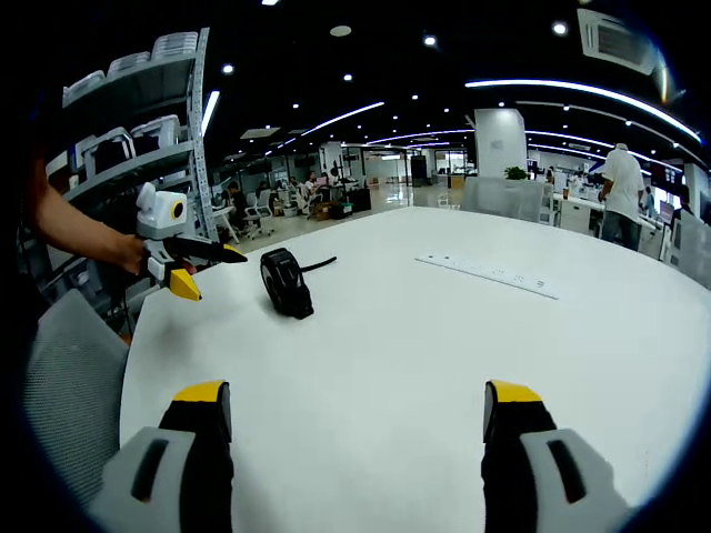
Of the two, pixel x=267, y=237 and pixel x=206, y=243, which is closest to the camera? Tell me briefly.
Pixel x=206, y=243 is nearer the lens.

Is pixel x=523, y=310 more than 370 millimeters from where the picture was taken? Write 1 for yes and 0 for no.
0

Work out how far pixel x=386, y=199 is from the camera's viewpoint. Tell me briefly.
It's roughly 5068 millimeters from the lens.

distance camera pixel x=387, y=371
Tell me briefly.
Maybe 220 millimeters.

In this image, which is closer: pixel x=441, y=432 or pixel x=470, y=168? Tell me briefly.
Pixel x=441, y=432, it seems.

